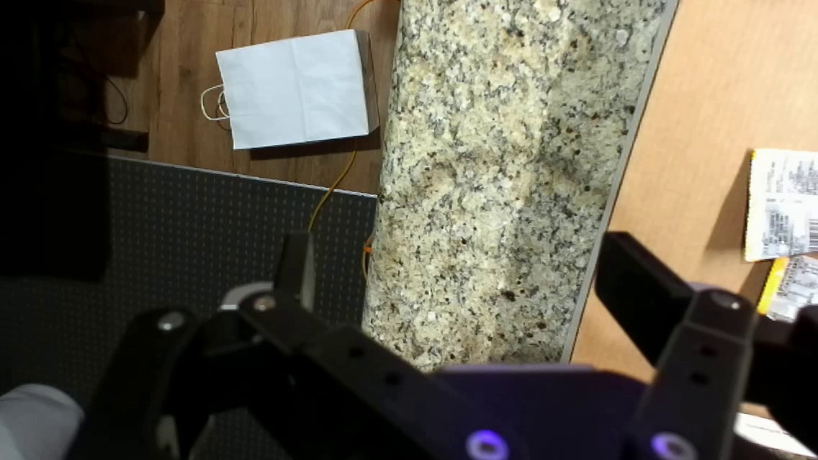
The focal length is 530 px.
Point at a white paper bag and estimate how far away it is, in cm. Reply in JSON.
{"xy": [300, 89], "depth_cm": 118.3}
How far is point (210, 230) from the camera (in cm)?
142.6
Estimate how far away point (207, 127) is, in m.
1.357
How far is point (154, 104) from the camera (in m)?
1.364
